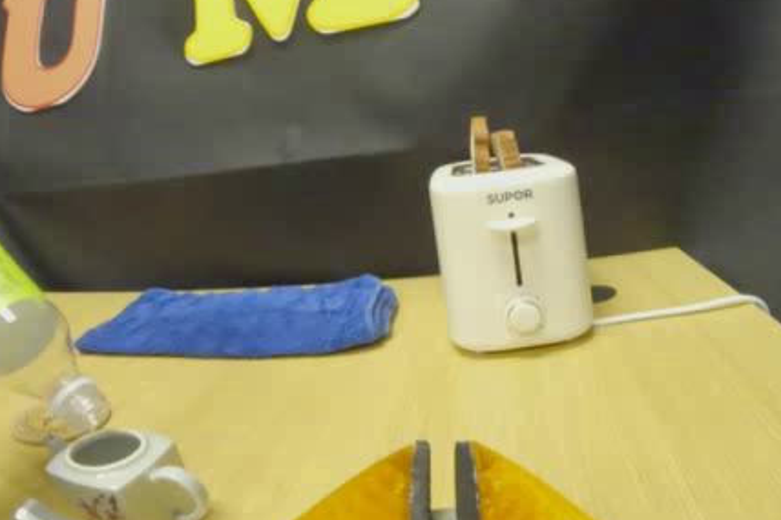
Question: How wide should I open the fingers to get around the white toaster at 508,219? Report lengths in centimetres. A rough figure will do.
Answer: In reality, the white toaster at 508,219 is 12 centimetres wide.

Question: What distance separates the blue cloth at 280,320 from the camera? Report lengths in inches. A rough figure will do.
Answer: The depth of the blue cloth at 280,320 is 23 inches.

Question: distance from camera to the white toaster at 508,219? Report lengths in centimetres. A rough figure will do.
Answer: The estimated depth of the white toaster at 508,219 from the camera is 45 centimetres.

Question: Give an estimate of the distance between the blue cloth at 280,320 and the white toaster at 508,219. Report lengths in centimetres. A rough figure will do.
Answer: In the real scene, the blue cloth at 280,320 and the white toaster at 508,219 are separated by 28 centimetres, point to point.

